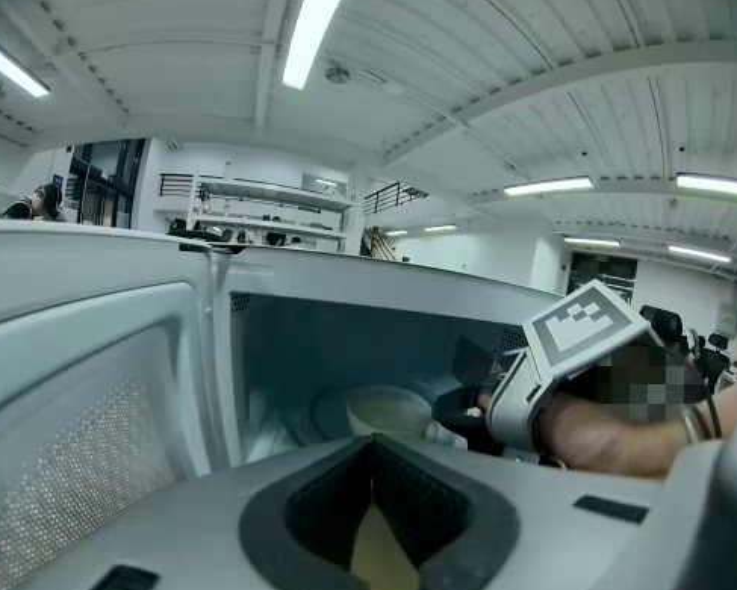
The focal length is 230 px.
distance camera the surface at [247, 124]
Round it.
It's about 2.6 m away.
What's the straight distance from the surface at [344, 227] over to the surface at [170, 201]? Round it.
approx 4.1 m
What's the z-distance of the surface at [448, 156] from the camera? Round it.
I'd estimate 3.1 m.
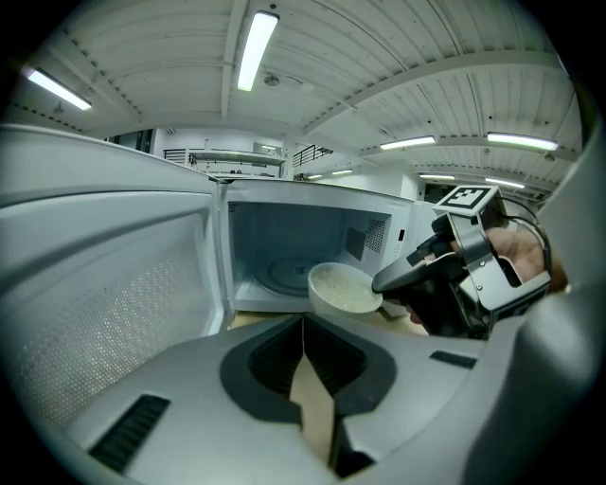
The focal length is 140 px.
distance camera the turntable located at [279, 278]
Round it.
It's about 0.3 m away.
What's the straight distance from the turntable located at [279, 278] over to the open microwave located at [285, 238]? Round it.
approx 0.2 m
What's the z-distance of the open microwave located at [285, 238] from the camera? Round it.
I'd estimate 0.5 m.
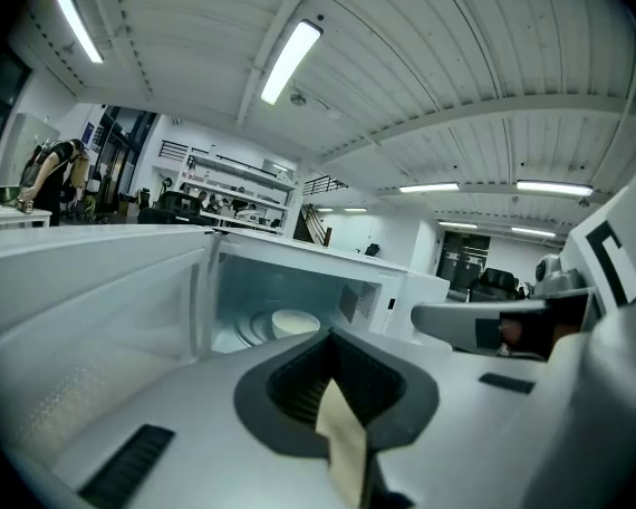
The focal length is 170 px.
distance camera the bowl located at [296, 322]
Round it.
It's about 0.3 m away.
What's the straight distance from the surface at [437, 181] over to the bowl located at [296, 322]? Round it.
approx 4.3 m
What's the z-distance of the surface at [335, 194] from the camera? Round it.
I'd estimate 5.2 m.
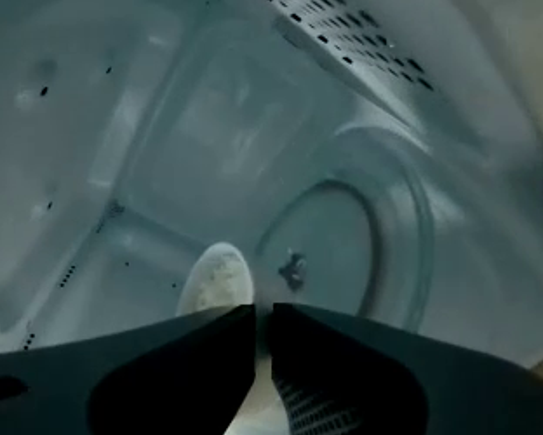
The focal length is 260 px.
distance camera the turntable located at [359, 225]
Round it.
It's about 0.2 m away.
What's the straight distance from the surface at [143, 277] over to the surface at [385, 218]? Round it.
approx 0.3 m
